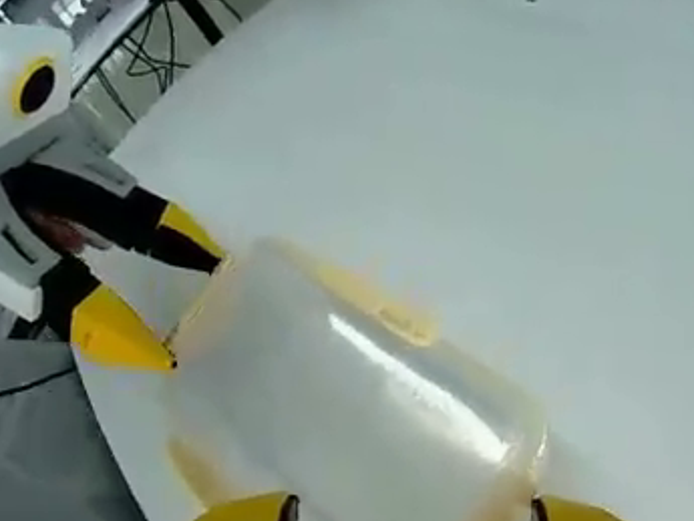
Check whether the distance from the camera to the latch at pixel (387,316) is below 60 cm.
Yep.

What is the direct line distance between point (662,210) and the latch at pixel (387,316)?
Approx. 18.1 cm.

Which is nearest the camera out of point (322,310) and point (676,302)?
Point (676,302).

